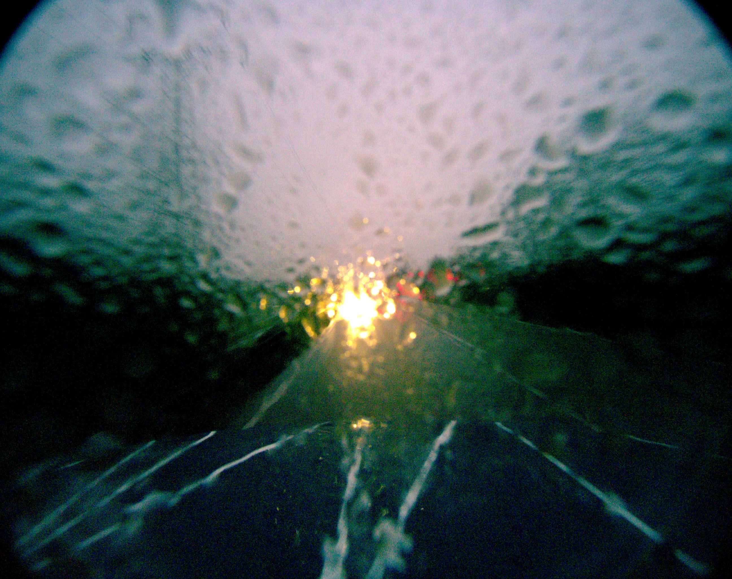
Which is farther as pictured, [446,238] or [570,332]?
[446,238]

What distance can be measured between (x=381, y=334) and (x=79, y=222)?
821 centimetres

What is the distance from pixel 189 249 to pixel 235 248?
396 centimetres

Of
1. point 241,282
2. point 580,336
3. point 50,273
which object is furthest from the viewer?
point 241,282

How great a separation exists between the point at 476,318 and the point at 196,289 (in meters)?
12.2

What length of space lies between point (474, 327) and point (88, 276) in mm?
11319

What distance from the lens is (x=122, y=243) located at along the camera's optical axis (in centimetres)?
692

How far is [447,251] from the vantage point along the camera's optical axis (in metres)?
22.2

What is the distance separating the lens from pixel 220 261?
1018 centimetres

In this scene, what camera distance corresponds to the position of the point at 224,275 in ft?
30.3

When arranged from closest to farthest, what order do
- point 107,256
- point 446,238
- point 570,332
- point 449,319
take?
point 107,256
point 570,332
point 449,319
point 446,238

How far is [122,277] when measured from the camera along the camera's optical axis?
6692 mm

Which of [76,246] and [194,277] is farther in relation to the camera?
[194,277]

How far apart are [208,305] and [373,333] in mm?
6001

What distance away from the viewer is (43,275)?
15.9 feet

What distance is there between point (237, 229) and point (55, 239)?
18.3 ft

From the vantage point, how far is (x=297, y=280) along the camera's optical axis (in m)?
32.3

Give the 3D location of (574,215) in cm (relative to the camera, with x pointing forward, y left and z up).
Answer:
(1934, -1556, 582)

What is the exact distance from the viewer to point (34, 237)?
5062 millimetres

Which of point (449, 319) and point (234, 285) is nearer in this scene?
point (234, 285)

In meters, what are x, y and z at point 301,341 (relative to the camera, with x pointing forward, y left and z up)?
(8.74, 2.26, -1.68)

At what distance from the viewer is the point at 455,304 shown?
69.0ft

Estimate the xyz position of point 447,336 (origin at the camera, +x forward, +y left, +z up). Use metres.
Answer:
(8.63, -2.69, -1.46)
